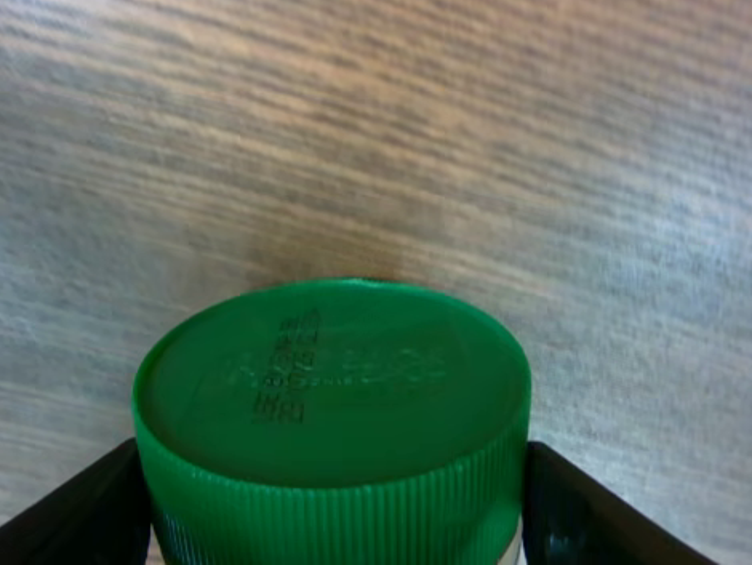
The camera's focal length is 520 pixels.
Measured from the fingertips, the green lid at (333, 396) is 0.8 inches away.
